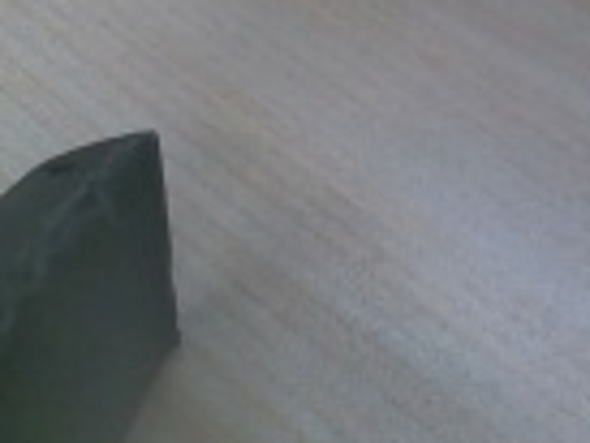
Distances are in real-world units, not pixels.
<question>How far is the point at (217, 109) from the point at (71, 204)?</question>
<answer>45mm</answer>
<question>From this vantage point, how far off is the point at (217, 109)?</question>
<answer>119mm</answer>
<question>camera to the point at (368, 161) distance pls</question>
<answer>113mm</answer>
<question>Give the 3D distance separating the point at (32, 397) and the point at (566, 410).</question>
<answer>54mm</answer>
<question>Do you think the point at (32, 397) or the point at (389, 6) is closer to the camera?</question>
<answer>the point at (32, 397)</answer>
